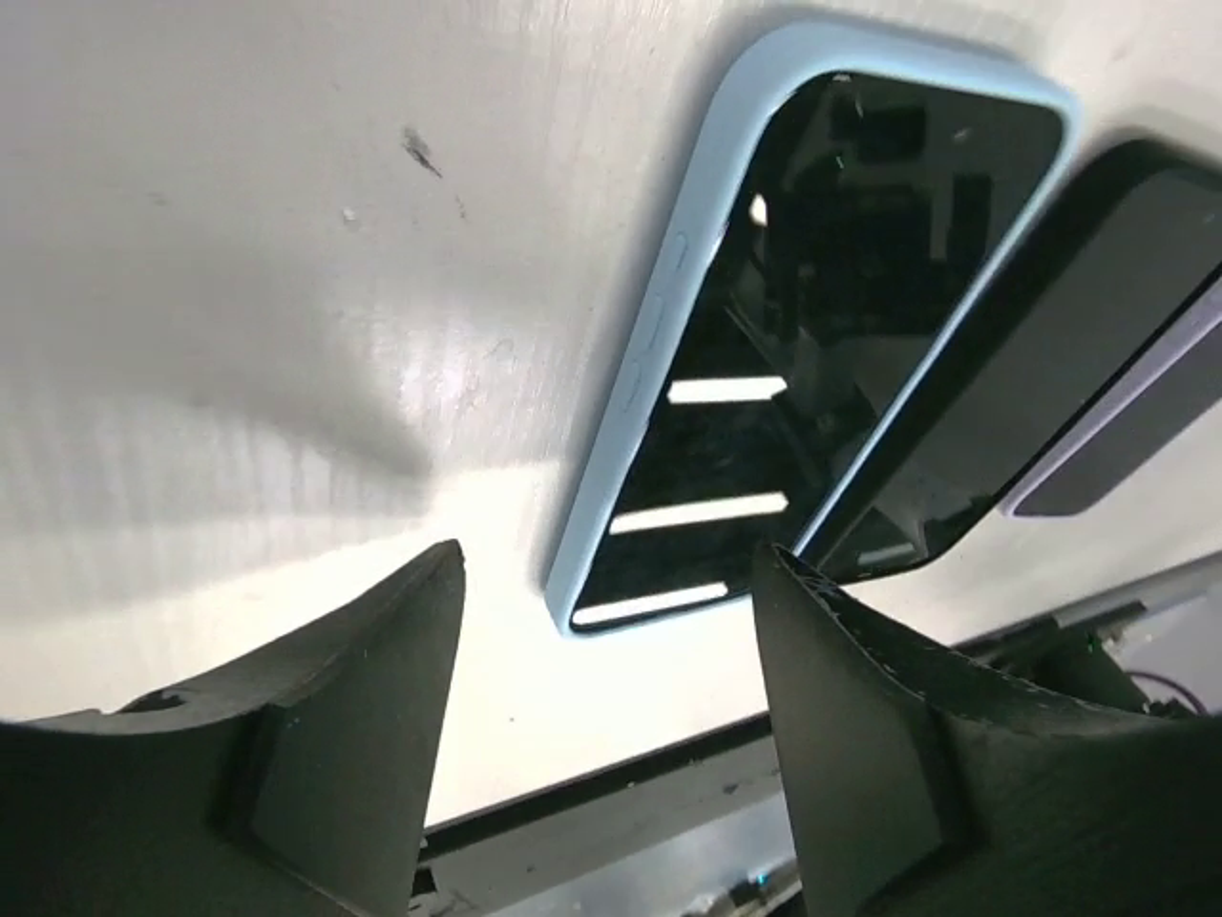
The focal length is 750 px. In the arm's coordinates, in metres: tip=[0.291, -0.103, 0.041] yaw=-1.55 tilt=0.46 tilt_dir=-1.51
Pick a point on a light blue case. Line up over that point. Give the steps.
Light blue case: at (799, 52)
Spot straight below the gripper: (557, 469)
Offset right in the image ≈ 0.039 m
Offset up in the image ≈ 0.082 m
Image right, in the arm's axes = (cos(yaw), sin(yaw)) = (cos(-1.55), sin(-1.55)) = (0.021, -1.000)
Image up, in the arm's axes = (-sin(yaw), cos(yaw)) = (1.000, 0.021)
Move = offset right × image right + offset up × image up = 0.039 × (0.021, -1.000) + 0.082 × (1.000, 0.021) = (0.083, -0.037) m
New position = tip + move = (0.291, -0.103) + (0.083, -0.037) = (0.374, -0.140) m
Length of the move = √(0.083² + (-0.037)²) = 0.091 m
Lined up before moving (within 0.02 m)? 0.091 ≥ 0.02, so no
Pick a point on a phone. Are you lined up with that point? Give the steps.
Phone: at (871, 167)
Spot straight below the gripper: (557, 469)
Offset right in the image ≈ 0.054 m
Offset up in the image ≈ 0.063 m
Image right, in the arm's axes = (cos(yaw), sin(yaw)) = (cos(-1.55), sin(-1.55)) = (0.021, -1.000)
Image up, in the arm's axes = (-sin(yaw), cos(yaw)) = (1.000, 0.021)
Move = offset right × image right + offset up × image up = 0.054 × (0.021, -1.000) + 0.063 × (1.000, 0.021) = (0.064, -0.053) m
New position = tip + move = (0.291, -0.103) + (0.064, -0.053) = (0.355, -0.156) m
Length of the move = √(0.064² + (-0.053)²) = 0.083 m
Lined up (within 0.02 m)? 0.083 ≥ 0.02, so no
